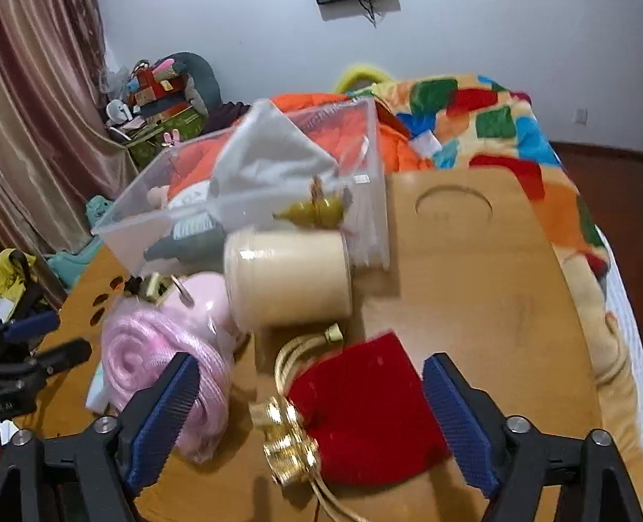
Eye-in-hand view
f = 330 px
At what distance from the camera does the spot at pixel (481,323) appear? 7.2 in
hey which is further back, the spot at pixel (278,316) or the spot at pixel (166,169) the spot at pixel (166,169)
distance the spot at pixel (278,316) and the spot at pixel (481,323) 4.9 in
Which is nearer to us in this shot, the spot at pixel (527,303) or the spot at pixel (349,79)? the spot at pixel (527,303)
